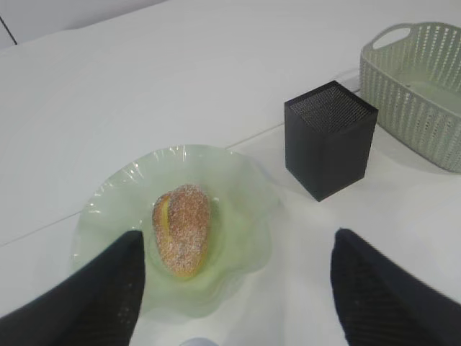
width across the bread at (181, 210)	2.2 inches
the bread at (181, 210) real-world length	3.8 inches
